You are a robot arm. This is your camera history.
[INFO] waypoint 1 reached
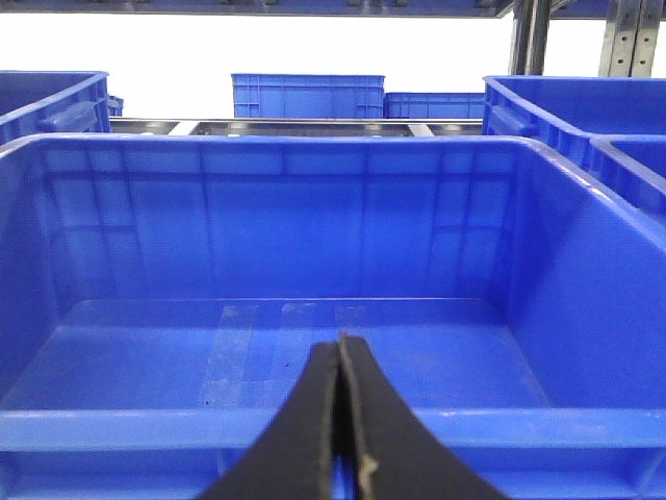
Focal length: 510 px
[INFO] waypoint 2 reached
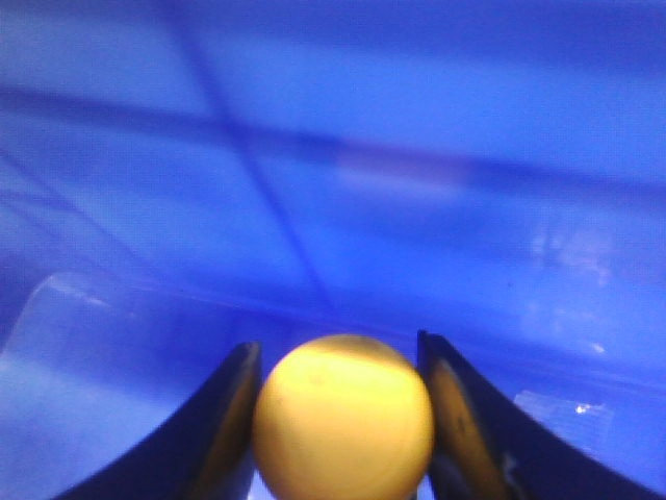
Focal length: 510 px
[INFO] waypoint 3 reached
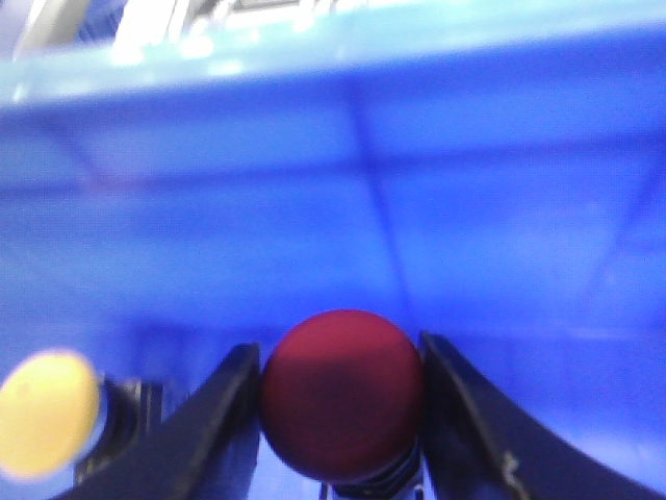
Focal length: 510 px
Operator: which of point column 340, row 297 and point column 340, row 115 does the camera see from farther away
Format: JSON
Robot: {"result": "point column 340, row 297"}
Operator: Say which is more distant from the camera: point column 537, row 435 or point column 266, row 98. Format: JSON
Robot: {"result": "point column 266, row 98"}
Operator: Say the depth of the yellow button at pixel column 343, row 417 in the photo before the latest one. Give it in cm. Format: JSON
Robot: {"result_cm": 10.1}
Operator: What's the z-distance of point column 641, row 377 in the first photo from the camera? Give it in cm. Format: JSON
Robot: {"result_cm": 27.4}
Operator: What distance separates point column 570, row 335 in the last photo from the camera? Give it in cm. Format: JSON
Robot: {"result_cm": 21.4}
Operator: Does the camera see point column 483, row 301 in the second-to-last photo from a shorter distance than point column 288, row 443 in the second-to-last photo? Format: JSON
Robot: {"result": false}
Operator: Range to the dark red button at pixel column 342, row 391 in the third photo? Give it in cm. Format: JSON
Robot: {"result_cm": 10.0}
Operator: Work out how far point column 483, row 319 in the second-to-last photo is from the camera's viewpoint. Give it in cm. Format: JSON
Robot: {"result_cm": 14.0}
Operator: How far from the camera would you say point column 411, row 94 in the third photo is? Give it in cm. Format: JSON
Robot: {"result_cm": 10.2}
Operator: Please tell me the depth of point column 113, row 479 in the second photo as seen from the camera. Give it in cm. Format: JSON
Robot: {"result_cm": 6.7}
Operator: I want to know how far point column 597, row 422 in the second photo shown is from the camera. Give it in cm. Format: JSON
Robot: {"result_cm": 16.7}
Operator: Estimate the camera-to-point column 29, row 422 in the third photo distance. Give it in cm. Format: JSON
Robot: {"result_cm": 16.5}
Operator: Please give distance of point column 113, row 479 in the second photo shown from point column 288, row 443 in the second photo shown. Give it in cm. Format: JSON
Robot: {"result_cm": 4.0}
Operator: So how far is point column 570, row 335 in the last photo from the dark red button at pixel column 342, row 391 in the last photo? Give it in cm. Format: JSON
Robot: {"result_cm": 15.0}
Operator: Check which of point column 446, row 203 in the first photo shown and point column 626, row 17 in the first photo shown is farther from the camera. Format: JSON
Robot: {"result": "point column 626, row 17 in the first photo shown"}
